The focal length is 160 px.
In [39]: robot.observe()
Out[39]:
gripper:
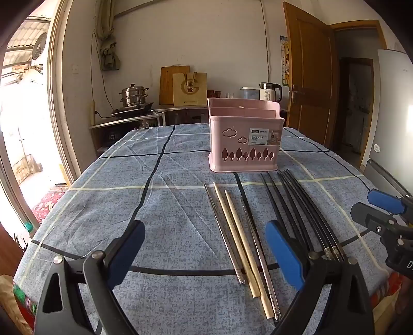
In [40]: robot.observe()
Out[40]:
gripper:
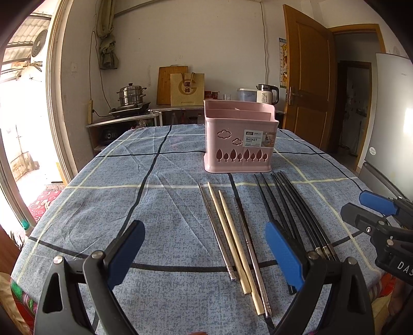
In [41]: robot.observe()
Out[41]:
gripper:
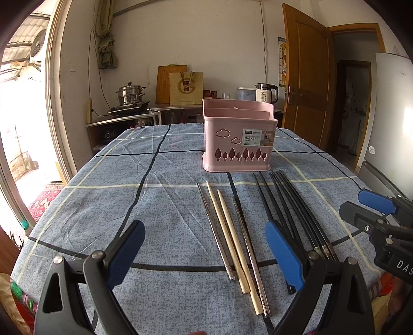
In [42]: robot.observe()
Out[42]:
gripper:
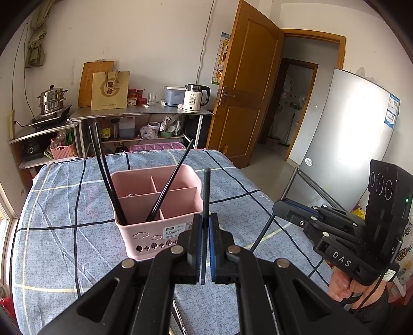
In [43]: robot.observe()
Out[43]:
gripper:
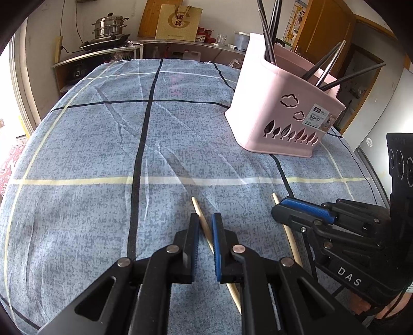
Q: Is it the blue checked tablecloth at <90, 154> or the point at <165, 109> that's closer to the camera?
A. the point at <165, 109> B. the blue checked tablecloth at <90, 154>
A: B.
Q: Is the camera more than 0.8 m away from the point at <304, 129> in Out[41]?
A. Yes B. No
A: A.
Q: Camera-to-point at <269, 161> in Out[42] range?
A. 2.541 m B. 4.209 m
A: A.
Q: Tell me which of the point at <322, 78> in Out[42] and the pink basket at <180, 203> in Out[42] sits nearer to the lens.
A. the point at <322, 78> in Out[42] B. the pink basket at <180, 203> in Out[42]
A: B.
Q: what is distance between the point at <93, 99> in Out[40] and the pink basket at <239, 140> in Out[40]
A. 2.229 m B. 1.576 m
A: B.
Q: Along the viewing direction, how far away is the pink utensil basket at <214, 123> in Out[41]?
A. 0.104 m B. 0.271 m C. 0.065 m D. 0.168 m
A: B.
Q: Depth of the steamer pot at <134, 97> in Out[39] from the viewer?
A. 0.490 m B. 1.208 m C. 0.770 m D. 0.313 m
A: B.
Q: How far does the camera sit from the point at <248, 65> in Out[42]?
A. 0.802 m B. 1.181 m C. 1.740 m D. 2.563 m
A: B.
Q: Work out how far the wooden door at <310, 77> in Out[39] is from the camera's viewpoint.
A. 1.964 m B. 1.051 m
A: B.
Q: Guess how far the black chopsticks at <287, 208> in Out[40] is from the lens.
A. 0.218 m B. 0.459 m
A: A.
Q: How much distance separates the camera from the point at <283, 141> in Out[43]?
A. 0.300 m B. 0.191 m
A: B.
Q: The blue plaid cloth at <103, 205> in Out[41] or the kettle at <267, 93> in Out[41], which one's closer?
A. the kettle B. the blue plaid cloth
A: B.
